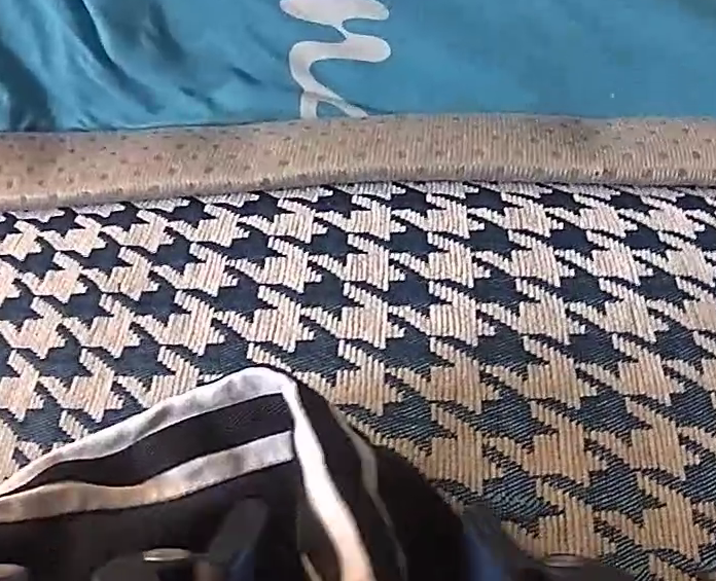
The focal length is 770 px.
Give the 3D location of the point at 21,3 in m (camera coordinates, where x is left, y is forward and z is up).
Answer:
(0.127, 0.259, 0.111)

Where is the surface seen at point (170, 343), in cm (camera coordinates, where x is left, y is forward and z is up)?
(5.1, 20.7, -1.4)

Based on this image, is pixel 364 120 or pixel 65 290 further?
pixel 364 120

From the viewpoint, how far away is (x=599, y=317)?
20.3 cm

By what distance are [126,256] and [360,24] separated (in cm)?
11.6

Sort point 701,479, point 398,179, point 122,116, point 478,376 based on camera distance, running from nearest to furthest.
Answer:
point 701,479
point 478,376
point 398,179
point 122,116

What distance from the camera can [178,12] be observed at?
266 mm

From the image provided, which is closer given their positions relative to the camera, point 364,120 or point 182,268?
point 182,268

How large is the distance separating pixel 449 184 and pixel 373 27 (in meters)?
0.066

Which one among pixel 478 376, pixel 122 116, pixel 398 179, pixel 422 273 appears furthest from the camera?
pixel 122 116

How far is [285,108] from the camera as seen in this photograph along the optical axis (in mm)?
278

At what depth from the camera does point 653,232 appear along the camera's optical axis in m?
0.228

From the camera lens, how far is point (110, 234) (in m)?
0.246

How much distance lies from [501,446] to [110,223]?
0.150 meters

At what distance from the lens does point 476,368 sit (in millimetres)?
193

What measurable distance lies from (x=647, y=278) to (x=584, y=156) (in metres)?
0.055

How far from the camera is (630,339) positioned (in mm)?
196

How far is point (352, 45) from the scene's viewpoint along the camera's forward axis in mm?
270

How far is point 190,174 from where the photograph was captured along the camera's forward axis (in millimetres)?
253

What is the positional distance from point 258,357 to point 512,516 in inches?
3.08

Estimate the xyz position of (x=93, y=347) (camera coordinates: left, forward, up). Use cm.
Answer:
(7.4, 20.8, -1.5)

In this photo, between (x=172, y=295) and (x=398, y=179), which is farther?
(x=398, y=179)
